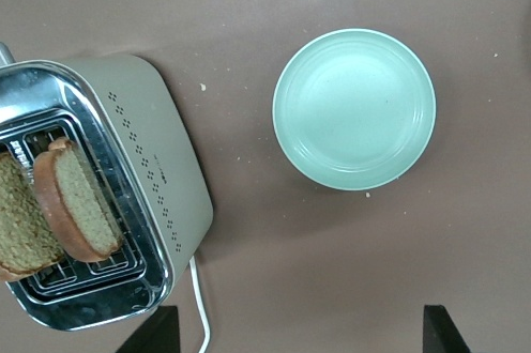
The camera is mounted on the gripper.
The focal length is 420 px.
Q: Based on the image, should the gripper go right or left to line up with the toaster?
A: Left.
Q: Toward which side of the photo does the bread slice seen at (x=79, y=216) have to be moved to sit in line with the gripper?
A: Right.
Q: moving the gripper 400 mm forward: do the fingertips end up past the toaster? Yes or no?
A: Yes.
